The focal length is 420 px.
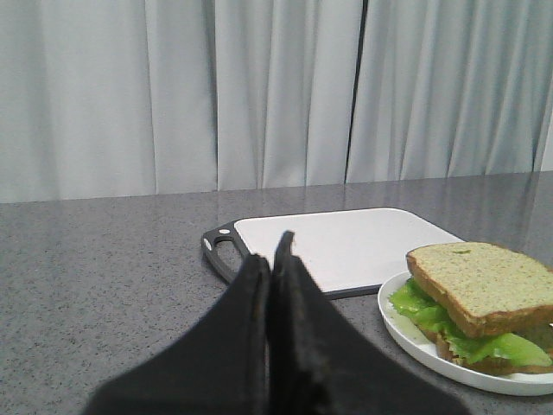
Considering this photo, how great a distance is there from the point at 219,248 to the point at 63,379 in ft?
0.850

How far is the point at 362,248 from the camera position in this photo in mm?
563

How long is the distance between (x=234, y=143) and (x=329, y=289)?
1.384 feet

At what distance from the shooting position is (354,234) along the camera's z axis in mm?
609

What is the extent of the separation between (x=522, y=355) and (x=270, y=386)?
0.913 feet

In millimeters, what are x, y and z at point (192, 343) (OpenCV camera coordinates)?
(-14, 26, 73)

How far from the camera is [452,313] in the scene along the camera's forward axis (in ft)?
1.118

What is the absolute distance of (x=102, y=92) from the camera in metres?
0.717

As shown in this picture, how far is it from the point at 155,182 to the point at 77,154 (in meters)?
0.137

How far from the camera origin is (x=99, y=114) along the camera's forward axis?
72.7 centimetres

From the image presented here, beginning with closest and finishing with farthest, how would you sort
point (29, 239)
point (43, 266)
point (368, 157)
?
point (43, 266)
point (29, 239)
point (368, 157)

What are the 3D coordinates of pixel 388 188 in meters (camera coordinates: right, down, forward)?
(0.233, -0.001, 0.892)

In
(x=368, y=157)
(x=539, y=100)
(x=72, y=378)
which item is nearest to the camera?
(x=72, y=378)

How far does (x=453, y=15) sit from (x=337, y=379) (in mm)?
964

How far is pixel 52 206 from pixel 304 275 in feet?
2.321

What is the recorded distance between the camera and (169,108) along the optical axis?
75.0cm

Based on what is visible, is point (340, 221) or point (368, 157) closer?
point (340, 221)

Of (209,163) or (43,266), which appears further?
(209,163)

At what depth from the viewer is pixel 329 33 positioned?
80.6 centimetres

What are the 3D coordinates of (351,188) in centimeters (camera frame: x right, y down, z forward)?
(15.4, -0.1, 88.1)

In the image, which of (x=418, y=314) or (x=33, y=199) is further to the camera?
(x=33, y=199)

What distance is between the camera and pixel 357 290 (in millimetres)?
456

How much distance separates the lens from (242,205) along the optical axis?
744 millimetres
